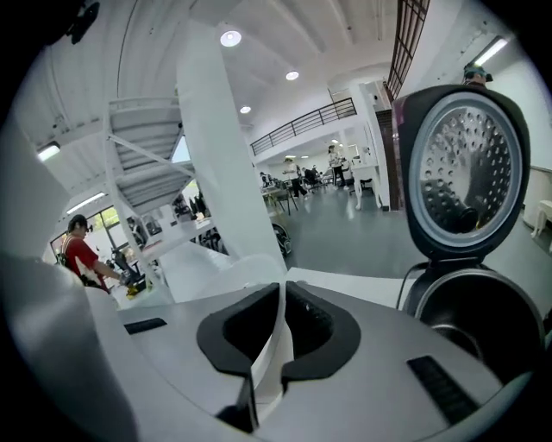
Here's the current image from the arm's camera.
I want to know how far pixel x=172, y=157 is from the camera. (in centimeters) Close to 116.7 cm.
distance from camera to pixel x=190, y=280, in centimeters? Looks like 91.7 cm.
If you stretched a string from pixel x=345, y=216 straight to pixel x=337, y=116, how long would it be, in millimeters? 4660 mm or so.
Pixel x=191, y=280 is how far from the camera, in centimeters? 90.2 cm from the camera.
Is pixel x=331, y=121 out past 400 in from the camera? no
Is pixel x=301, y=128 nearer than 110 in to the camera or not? no
